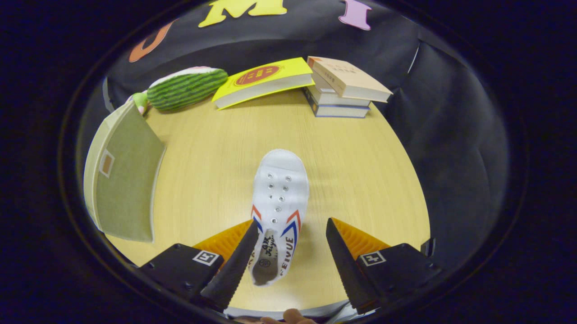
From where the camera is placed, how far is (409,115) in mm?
606

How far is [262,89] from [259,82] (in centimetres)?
2.3

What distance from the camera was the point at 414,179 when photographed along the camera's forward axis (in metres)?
0.289

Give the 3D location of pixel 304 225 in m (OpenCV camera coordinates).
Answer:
(0.018, 0.111, 0.209)

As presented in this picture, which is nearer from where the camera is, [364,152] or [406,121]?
[364,152]

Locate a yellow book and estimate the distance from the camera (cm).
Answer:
(263,81), 29.1 cm

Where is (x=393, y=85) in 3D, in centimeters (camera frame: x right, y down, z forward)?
(60.8, -54.4, 57.8)

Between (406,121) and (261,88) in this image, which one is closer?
(261,88)

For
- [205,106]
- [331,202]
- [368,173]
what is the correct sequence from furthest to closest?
[205,106]
[368,173]
[331,202]

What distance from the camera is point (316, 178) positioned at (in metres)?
0.263

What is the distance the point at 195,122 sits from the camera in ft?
1.050

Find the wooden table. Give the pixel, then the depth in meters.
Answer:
(360, 171), 0.285 meters

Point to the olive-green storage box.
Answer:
(124, 180)

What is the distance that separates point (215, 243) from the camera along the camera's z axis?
3.46 inches

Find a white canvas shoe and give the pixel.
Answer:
[278,202]

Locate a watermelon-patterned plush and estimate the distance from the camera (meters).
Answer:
(187, 87), 0.266 meters

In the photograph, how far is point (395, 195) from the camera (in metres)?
0.257

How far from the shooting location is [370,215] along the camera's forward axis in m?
0.227

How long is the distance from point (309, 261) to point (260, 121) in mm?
351

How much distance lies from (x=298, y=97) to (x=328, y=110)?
13.0 cm

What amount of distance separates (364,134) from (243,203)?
13.56 inches

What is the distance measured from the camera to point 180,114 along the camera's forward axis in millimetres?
337
